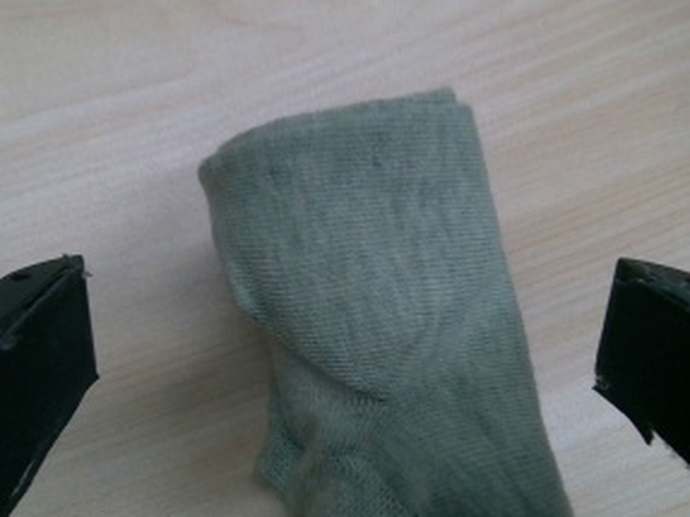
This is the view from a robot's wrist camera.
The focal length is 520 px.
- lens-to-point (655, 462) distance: 14.0 centimetres
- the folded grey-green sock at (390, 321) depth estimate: 9.0 centimetres
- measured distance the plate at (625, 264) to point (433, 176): plate not found
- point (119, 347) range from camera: 12.1 centimetres
